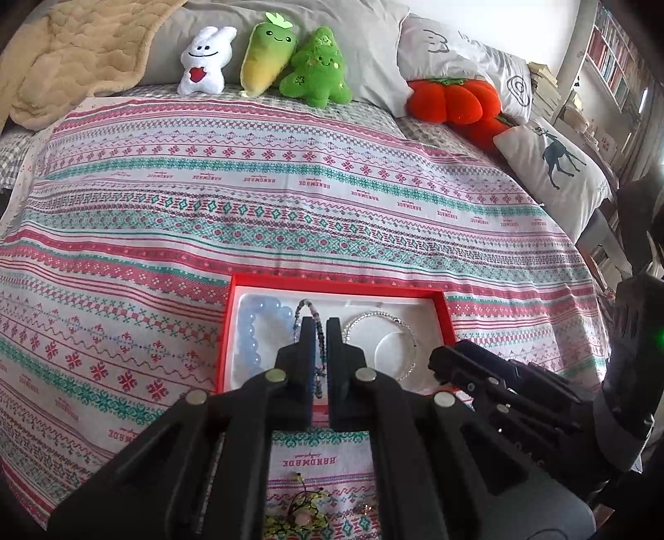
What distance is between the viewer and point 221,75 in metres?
0.418

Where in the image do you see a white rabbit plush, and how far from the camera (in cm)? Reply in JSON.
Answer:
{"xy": [206, 60], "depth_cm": 37.5}

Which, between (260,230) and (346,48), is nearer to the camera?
(260,230)

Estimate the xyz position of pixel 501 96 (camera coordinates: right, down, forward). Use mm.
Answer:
(669, -611, 619)

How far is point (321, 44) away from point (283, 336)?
0.572 meters

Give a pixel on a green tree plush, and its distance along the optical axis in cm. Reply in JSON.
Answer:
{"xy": [318, 69], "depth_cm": 42.5}

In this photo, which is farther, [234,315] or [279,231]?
[279,231]

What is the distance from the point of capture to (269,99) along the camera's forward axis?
468 millimetres

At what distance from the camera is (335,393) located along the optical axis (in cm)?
7.5

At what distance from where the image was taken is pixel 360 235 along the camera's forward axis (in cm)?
28.1

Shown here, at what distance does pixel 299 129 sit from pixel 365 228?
18.7 cm

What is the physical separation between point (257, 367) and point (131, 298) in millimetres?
129

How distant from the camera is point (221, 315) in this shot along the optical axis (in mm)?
209

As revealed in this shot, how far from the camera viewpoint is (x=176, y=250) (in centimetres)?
21.3

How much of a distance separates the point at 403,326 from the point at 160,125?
42.9 centimetres

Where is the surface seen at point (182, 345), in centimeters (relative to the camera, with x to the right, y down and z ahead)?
(-11.1, 6.8, 17.6)

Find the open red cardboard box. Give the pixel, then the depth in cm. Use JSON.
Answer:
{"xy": [226, 332], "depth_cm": 15.3}

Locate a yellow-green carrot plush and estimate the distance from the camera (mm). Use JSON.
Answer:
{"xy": [268, 52], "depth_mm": 392}

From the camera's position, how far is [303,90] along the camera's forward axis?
46.0 cm

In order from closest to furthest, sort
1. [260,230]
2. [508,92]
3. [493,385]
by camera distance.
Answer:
[493,385] < [260,230] < [508,92]

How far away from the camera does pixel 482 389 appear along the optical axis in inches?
3.97
